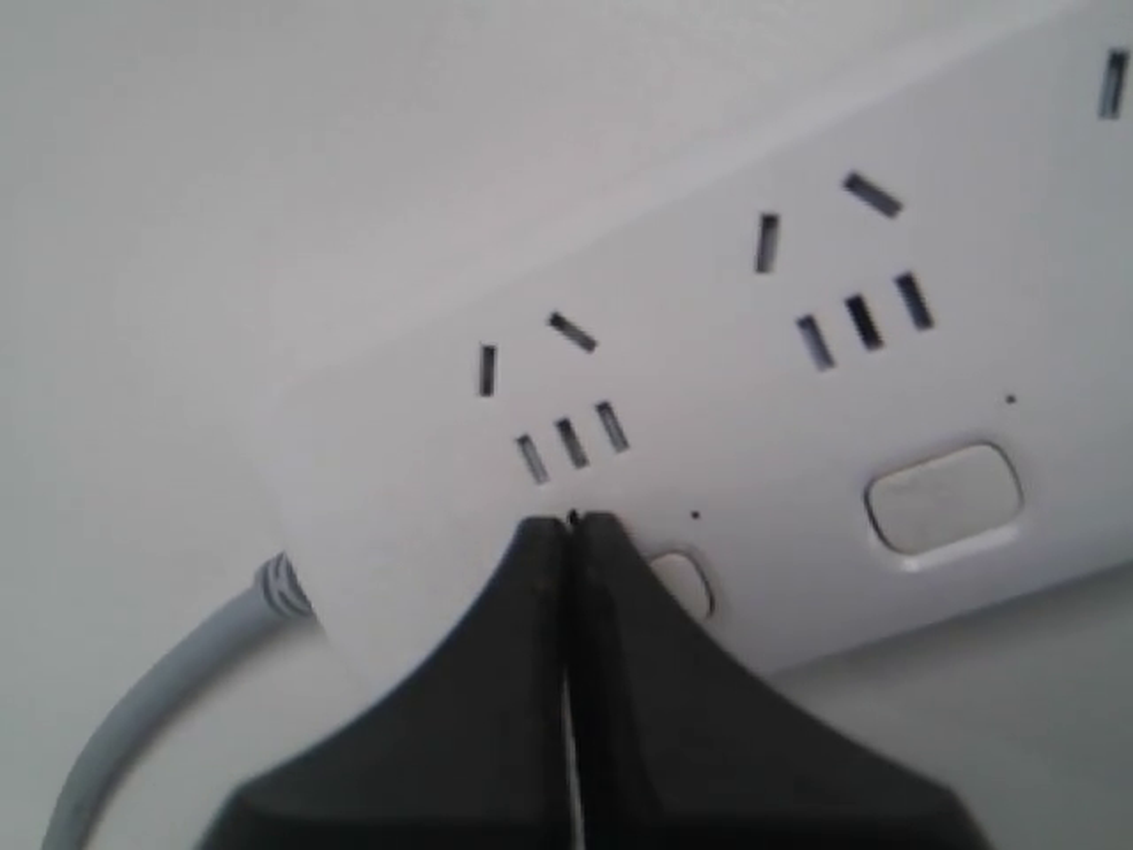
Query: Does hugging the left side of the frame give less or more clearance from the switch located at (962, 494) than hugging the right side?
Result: more
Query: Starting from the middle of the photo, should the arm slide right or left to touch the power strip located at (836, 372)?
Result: right
